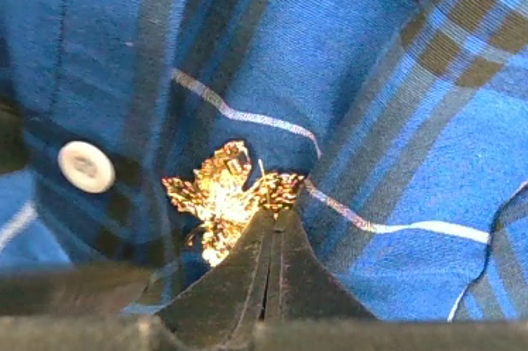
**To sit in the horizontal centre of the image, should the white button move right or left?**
right

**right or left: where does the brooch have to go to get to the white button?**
left

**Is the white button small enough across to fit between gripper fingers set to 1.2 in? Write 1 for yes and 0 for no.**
1

